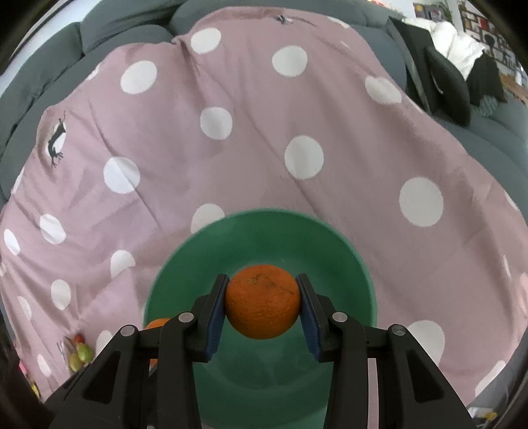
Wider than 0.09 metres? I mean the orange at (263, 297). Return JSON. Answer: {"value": false}
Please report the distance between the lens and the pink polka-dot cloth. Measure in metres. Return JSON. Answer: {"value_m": 0.316}
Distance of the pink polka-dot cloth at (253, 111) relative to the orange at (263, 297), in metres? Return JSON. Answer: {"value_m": 0.326}
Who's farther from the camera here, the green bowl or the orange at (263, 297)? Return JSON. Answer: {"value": "green bowl"}
